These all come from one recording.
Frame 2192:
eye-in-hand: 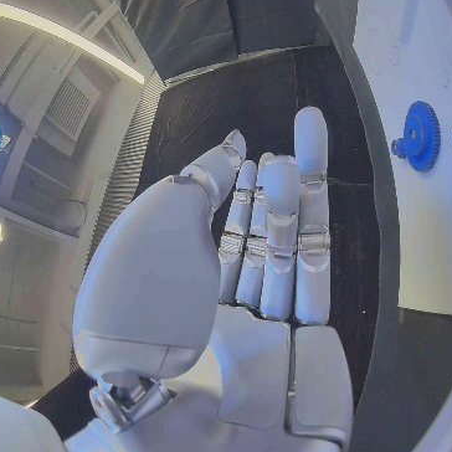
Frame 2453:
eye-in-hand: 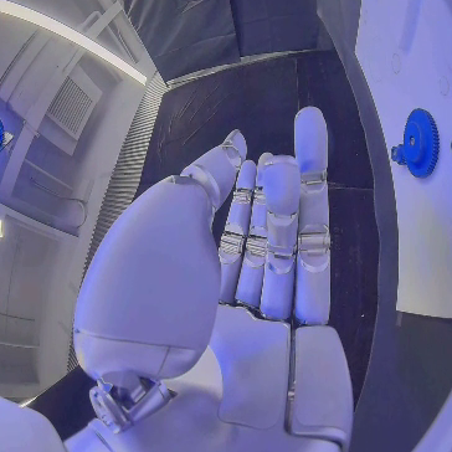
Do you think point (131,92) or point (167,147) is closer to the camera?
point (167,147)
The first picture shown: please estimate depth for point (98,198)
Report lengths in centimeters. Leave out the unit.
111.5
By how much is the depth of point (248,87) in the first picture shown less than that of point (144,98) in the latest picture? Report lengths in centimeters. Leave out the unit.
35.5
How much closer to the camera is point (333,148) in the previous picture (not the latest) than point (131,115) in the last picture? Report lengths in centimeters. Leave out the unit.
55.8
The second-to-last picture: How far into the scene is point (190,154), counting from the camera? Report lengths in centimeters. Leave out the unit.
91.4
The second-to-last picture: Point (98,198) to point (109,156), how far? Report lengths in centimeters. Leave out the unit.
32.2
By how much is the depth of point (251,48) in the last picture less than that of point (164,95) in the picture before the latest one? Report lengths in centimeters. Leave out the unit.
15.9
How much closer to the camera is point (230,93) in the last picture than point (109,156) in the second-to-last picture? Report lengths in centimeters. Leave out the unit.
22.5
